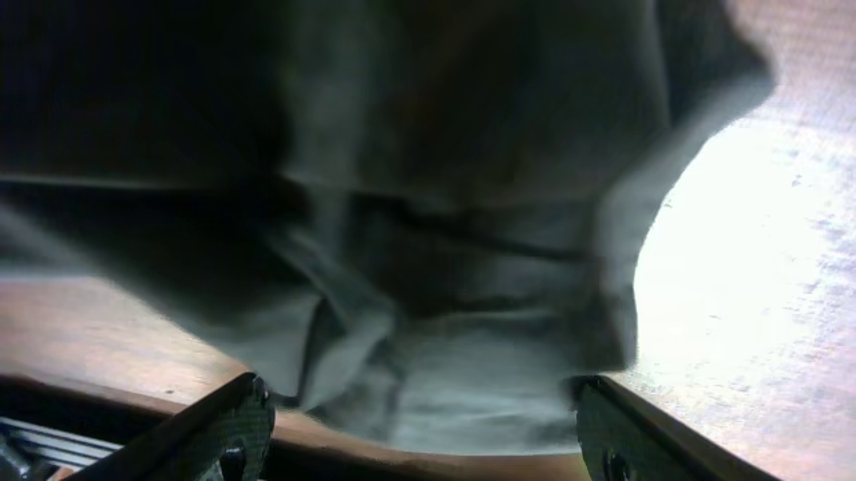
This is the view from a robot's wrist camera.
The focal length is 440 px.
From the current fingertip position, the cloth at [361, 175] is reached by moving 2cm left, 4cm up and 4cm forward.
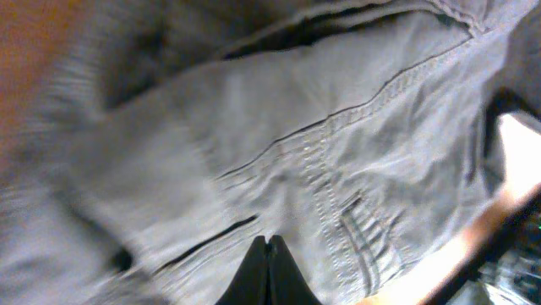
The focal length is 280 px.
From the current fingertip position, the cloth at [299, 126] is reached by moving 1cm right, 3cm up and 3cm forward.
